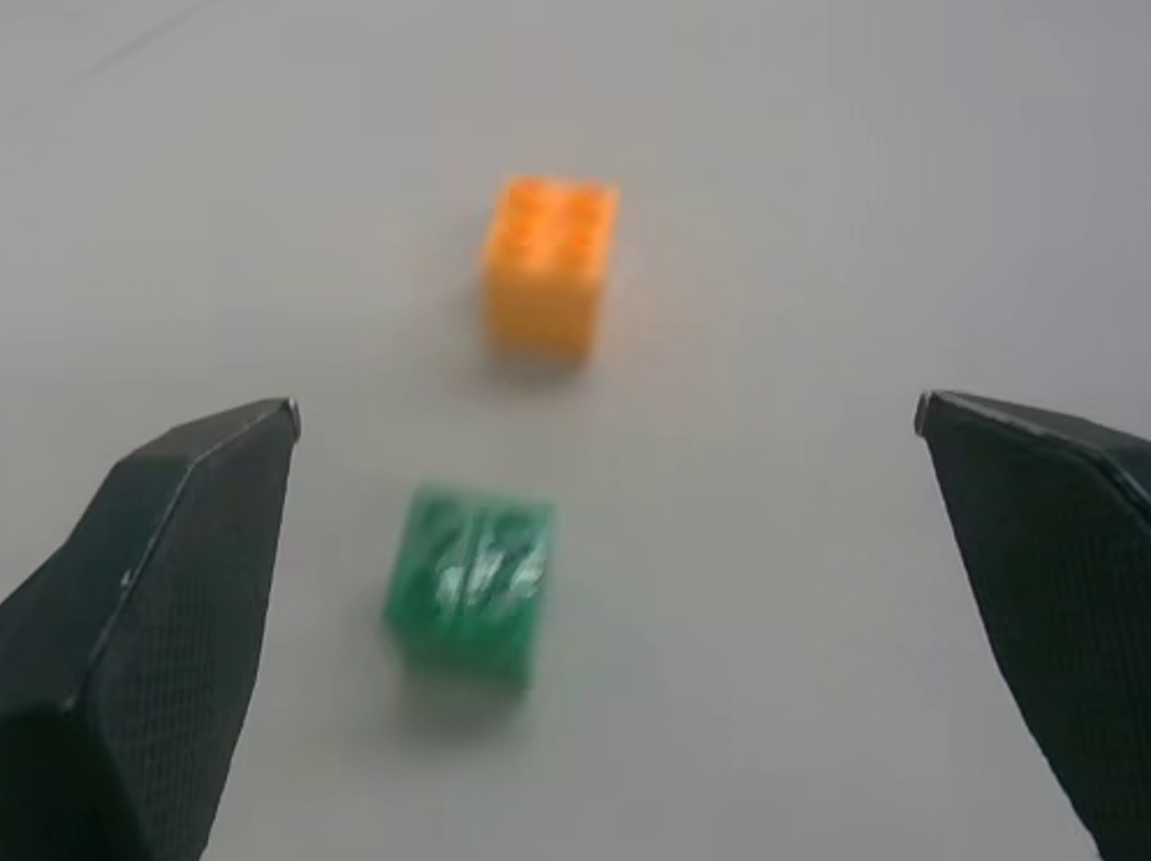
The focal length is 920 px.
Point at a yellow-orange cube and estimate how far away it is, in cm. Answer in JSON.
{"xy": [552, 262], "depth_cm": 22.8}
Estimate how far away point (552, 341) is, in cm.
24.3
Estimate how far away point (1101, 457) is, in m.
0.071
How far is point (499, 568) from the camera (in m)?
0.185
